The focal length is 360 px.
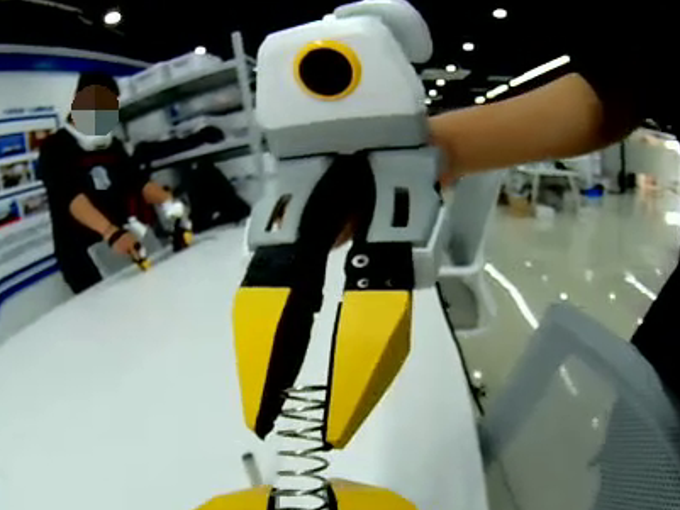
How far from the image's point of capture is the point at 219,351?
56.7 cm

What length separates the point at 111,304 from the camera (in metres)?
0.889

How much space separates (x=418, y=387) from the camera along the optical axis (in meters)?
0.430

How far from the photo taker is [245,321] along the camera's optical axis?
0.371ft

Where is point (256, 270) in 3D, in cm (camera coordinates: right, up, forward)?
(-3.0, -0.5, 12.7)

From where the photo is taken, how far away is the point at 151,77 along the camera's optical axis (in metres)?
2.188

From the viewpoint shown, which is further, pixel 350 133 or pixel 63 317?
pixel 63 317

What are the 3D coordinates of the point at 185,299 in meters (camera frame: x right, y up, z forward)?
(-0.389, -0.104, 0.845)

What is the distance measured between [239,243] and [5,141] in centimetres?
190.7

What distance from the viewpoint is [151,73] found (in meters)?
2.182

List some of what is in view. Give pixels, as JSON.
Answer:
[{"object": "spring", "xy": [302, 453]}]

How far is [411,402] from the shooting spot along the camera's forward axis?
0.401 m

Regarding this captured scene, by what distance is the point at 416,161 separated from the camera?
0.156 meters

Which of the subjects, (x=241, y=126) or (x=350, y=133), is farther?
(x=241, y=126)

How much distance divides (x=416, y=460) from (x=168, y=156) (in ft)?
8.197

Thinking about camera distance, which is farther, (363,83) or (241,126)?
(241,126)

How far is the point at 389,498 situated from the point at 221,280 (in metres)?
0.939

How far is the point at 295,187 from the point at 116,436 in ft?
1.395
